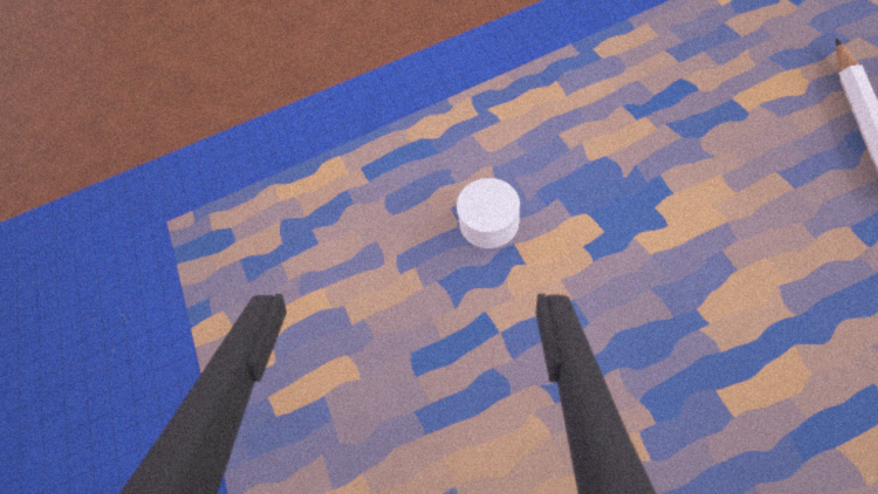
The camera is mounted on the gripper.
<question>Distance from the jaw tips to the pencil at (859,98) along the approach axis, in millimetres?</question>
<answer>145</answer>
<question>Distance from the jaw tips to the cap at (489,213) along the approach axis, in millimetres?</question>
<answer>99</answer>
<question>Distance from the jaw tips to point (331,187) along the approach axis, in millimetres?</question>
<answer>138</answer>
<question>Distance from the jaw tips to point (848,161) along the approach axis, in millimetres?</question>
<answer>123</answer>
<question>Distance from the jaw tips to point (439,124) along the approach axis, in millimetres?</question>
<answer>168</answer>
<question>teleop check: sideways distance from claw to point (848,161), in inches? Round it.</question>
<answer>8 right</answer>
